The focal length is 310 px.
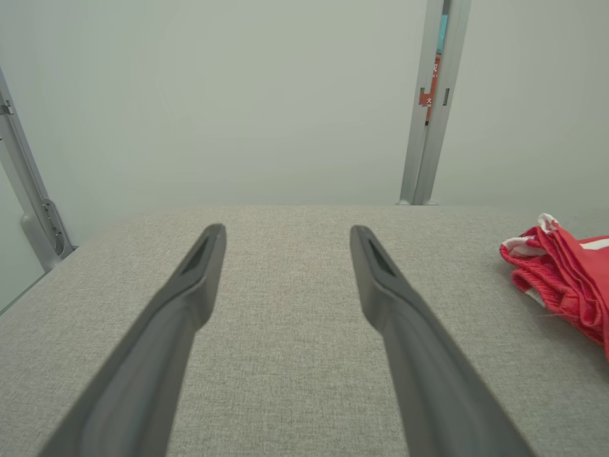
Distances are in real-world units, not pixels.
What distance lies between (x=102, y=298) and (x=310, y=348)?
0.712 ft

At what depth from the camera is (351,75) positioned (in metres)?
0.65

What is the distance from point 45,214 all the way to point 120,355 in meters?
1.02

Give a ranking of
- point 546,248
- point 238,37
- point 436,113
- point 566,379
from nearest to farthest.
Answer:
1. point 566,379
2. point 546,248
3. point 238,37
4. point 436,113

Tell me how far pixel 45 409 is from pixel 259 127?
0.63m

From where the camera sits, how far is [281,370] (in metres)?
0.23

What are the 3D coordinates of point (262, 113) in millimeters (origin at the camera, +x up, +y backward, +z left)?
(262, -691, 94)

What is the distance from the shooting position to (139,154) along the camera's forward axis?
741 mm

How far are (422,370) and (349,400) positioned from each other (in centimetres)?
16.9

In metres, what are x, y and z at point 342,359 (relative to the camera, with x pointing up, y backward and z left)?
(-0.098, -0.237, -0.028)

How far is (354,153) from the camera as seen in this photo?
735mm

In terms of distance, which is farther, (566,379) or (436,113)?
(436,113)

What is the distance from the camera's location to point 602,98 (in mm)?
667

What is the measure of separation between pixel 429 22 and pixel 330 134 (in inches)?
11.20

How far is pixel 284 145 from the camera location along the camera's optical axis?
728 millimetres

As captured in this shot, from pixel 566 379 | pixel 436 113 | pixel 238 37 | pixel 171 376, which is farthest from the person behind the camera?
pixel 436 113

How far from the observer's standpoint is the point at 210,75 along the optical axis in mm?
651

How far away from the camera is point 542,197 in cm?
78.4

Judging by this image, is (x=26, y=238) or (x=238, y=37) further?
(x=26, y=238)

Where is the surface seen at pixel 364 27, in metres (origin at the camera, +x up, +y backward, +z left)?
(0.399, -0.607, -0.119)

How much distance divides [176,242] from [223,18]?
1.616ft

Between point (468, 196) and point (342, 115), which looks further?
point (468, 196)

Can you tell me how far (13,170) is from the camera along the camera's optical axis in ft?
2.15
